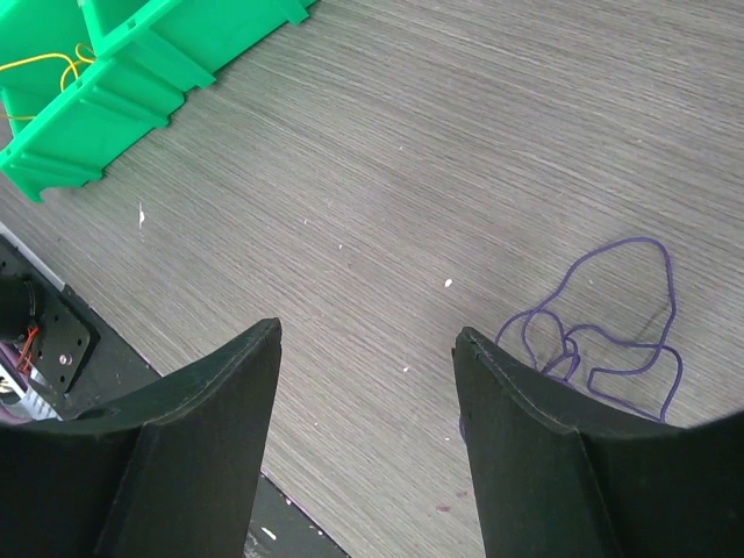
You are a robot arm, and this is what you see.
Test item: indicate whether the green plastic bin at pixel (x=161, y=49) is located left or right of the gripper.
The green plastic bin at pixel (x=161, y=49)? left.
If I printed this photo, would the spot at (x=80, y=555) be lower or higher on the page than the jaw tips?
In the photo, the spot at (x=80, y=555) appears lower than the jaw tips.
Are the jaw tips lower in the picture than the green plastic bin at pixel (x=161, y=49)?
Yes.
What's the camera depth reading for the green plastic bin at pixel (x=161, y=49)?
Roughly 0.313m.
